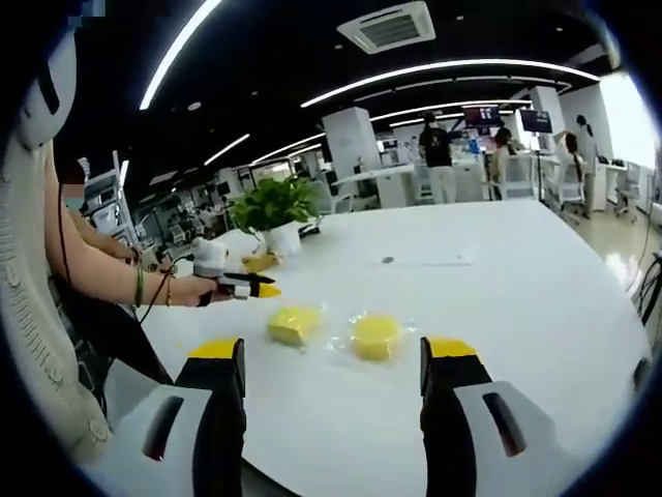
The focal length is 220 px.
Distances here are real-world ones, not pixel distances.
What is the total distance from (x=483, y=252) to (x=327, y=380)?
520 mm

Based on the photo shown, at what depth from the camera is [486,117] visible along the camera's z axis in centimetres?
218.2

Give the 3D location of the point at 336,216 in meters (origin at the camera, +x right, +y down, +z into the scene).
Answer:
(0.025, -0.168, 1.316)

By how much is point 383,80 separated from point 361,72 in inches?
38.51

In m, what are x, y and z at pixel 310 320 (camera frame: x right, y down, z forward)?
(-0.043, 0.149, 0.410)

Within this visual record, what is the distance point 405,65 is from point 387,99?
2.403 m

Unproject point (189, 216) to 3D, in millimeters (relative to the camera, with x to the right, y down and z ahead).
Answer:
(-4010, -781, 5173)

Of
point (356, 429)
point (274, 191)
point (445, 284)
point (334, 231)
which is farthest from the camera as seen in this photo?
point (334, 231)

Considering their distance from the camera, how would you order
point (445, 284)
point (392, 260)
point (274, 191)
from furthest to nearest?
point (274, 191)
point (392, 260)
point (445, 284)

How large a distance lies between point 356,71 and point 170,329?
4366 mm

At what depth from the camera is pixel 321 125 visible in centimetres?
533.8

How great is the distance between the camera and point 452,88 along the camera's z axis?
402.8 cm

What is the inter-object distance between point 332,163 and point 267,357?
5740 mm

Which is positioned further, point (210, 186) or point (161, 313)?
point (210, 186)

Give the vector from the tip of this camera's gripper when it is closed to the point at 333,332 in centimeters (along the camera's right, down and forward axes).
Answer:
(-0.9, 12.0, 28.4)

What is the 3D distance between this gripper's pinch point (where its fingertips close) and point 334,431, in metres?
0.214

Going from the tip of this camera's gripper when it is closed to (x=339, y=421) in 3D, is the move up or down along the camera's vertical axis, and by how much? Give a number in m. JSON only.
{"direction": "down", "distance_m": 0.188}

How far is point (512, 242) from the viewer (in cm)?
49.4

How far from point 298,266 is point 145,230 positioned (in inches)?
243.18

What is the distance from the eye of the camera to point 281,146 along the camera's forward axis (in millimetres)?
5418

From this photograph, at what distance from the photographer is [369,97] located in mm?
4685

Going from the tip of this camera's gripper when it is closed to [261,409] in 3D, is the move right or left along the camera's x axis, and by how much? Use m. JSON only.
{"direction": "left", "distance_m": 0.126}

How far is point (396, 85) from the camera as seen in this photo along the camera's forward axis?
13.333 feet

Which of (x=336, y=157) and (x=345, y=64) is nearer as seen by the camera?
(x=345, y=64)

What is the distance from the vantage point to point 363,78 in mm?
3163

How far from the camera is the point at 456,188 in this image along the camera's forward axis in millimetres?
2605

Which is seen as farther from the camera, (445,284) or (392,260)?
(392,260)
